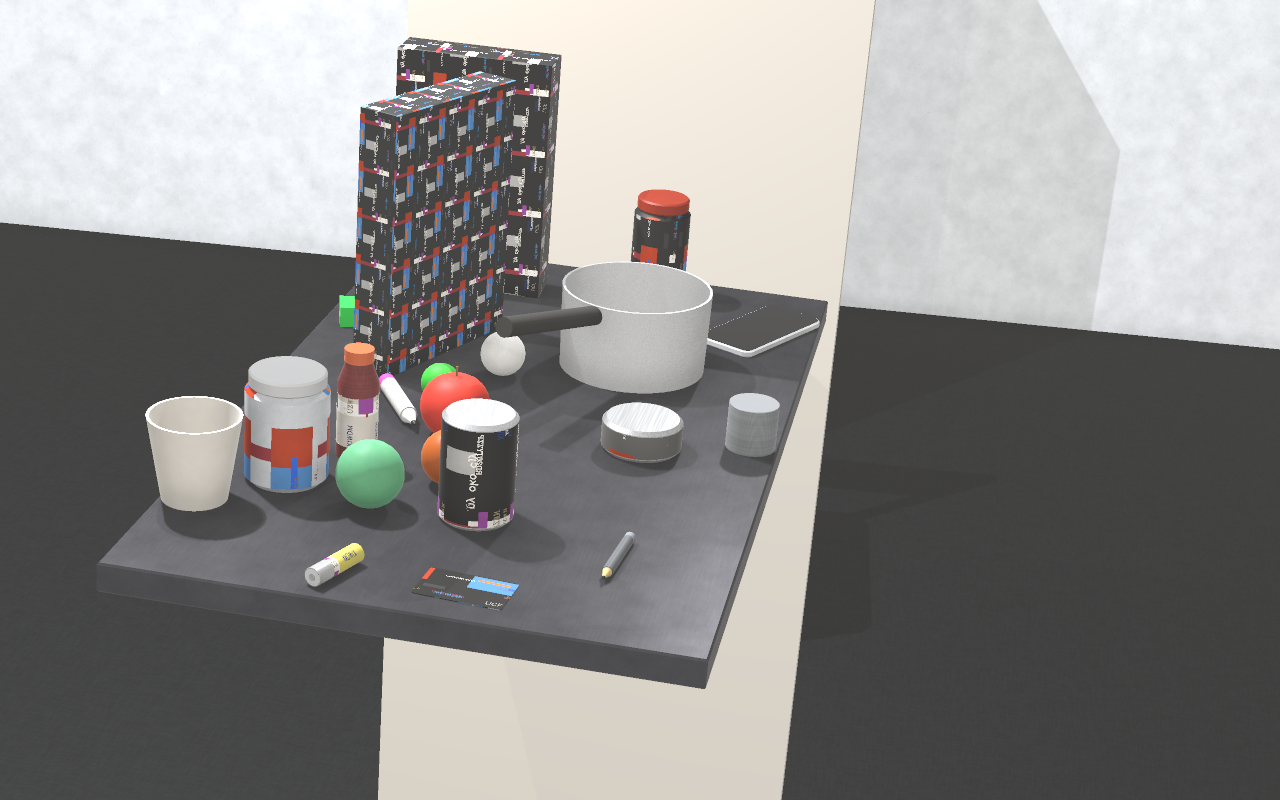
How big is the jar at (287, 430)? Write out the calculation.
Physical size ≈ 13.3 cm
Edges: (287, 356), (287, 492)
Size in pixels = 492 − 356 = 136 px
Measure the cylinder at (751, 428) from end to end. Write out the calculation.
Physical size ≈ 6.7 cm
Edges: (749, 456), (755, 393)
Size in pixels = √((755 − 749)² + (456 − 393)²) = 63 px
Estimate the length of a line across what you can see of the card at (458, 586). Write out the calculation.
Physical size ≈ 8.5 cm
Edges: (421, 579), (510, 597)
Size in pixels = √((510 − 421)² + (597 − 579)²) = 91 px
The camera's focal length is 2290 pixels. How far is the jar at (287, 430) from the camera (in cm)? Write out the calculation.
Depth = focal length × physical size ÷ size in pixels = 2290 × 13.3 ÷ 136 = 223.9 cm
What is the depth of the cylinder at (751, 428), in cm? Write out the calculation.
Depth = focal length × physical size ÷ size in pixels = 2290 × 6.7 ÷ 63 = 243.5 cm
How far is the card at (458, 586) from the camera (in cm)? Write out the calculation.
Depth = focal length × physical size ÷ size in pixels = 2290 × 8.5 ÷ 91 = 213.9 cm
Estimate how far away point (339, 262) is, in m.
5.592
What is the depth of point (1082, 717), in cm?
382.1
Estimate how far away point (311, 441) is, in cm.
222.0
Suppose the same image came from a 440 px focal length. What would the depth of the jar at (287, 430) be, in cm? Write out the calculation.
Depth = focal length × physical size ÷ size in pixels = 440 × 13.3 ÷ 136 = 43.0 cm
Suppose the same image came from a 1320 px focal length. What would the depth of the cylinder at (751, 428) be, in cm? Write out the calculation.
Depth = focal length × physical size ÷ size in pixels = 1320 × 6.7 ÷ 63 = 140.4 cm
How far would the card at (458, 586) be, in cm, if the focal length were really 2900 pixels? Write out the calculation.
Depth = focal length × physical size ÷ size in pixels = 2900 × 8.5 ÷ 91 = 270.9 cm
